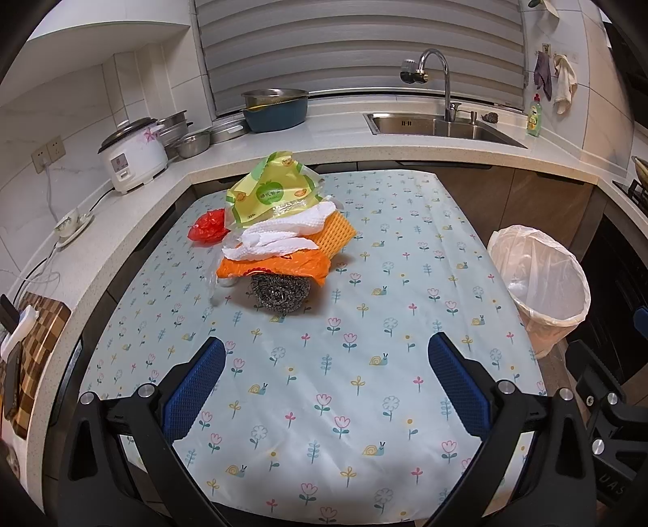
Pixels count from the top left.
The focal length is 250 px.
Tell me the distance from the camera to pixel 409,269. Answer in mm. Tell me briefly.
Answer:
Somewhere near 342 millimeters.
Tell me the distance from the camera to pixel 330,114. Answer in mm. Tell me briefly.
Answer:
Somewhere near 1004 millimeters.
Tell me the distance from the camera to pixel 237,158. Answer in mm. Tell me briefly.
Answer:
Somewhere near 654 millimeters.
